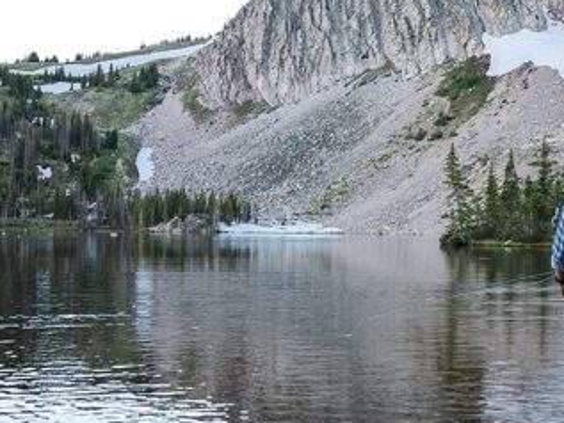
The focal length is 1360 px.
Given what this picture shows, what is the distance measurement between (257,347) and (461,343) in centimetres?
283

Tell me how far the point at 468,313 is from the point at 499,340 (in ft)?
19.7

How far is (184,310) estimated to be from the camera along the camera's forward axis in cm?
2579

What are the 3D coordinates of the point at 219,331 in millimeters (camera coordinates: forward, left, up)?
(20630, 923, -1804)

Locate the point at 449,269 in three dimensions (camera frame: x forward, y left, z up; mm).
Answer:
(50361, -6223, -2153)

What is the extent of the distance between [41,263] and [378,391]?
4213 centimetres

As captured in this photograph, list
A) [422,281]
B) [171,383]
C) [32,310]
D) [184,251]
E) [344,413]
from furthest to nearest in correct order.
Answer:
[184,251]
[422,281]
[32,310]
[171,383]
[344,413]

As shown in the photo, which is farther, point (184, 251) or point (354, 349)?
point (184, 251)

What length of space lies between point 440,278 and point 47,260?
2269 cm

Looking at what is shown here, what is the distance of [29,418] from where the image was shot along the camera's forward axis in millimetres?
11729

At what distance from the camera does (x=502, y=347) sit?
1785 centimetres

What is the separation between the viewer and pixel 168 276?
4201 centimetres

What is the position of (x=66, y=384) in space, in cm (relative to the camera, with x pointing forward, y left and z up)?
(1409, 217, -176)

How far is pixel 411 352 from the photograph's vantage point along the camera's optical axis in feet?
56.3

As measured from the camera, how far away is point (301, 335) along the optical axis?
2004 centimetres

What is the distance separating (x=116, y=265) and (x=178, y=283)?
51.5 feet

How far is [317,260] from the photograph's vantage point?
6125 cm

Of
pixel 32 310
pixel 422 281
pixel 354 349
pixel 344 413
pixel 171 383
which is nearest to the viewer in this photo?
pixel 344 413

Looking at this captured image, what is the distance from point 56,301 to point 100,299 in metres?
1.01

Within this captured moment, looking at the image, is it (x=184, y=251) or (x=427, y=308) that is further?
(x=184, y=251)

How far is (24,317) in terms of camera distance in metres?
24.1

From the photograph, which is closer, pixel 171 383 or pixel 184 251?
pixel 171 383

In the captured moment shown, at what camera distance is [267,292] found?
32.5 m
